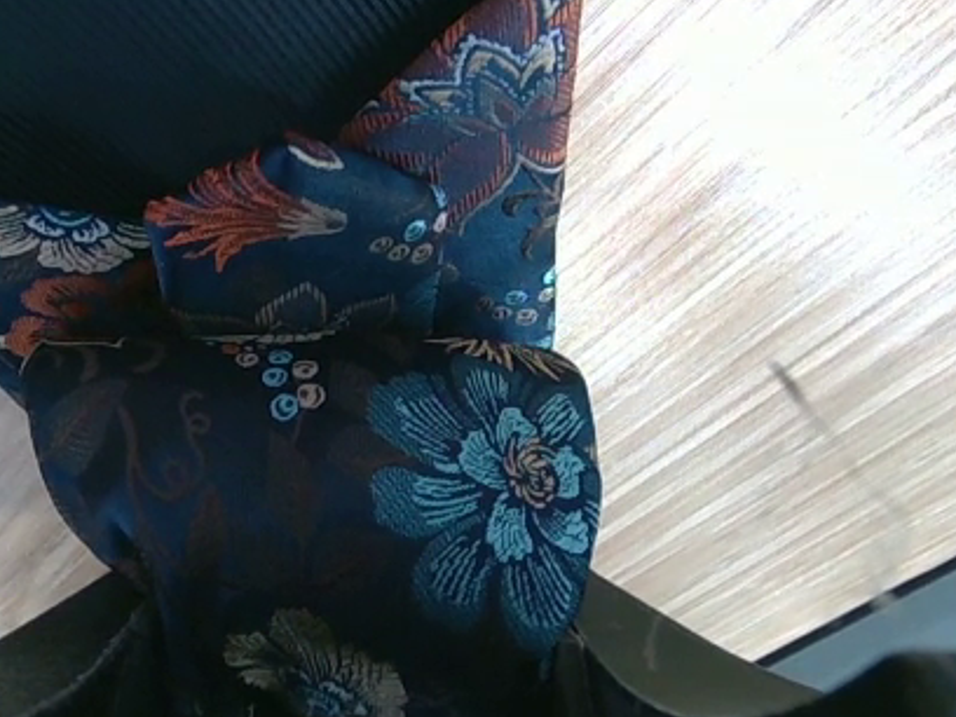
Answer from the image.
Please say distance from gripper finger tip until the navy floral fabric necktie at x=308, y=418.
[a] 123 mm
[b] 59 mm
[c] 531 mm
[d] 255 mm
[b]
